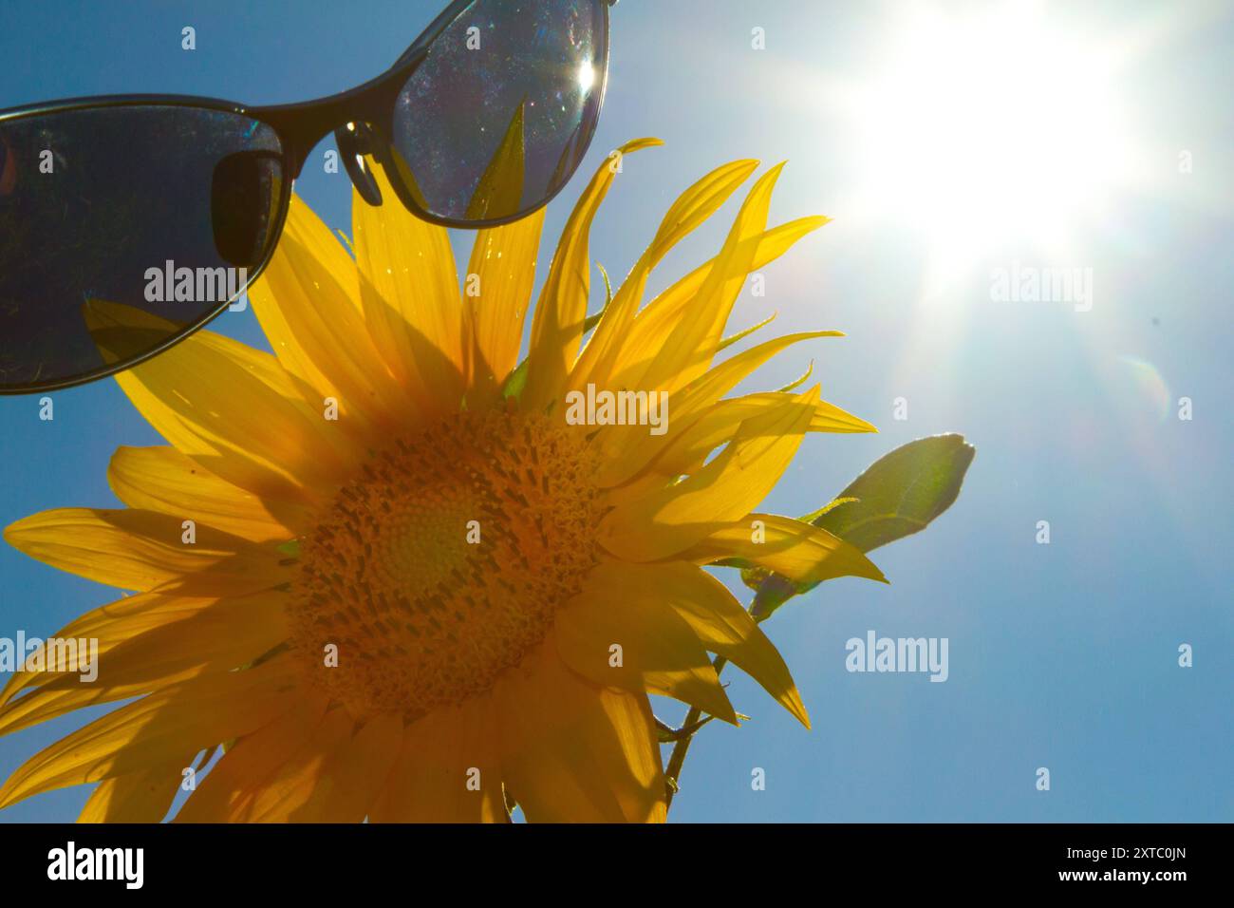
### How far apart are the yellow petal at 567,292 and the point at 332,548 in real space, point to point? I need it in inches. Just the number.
3.3

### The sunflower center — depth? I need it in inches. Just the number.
11.8

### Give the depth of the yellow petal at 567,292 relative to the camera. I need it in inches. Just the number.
11.8

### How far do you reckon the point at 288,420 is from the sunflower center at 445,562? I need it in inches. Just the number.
2.2

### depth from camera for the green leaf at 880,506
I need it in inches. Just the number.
11.1

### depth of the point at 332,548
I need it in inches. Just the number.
12.5

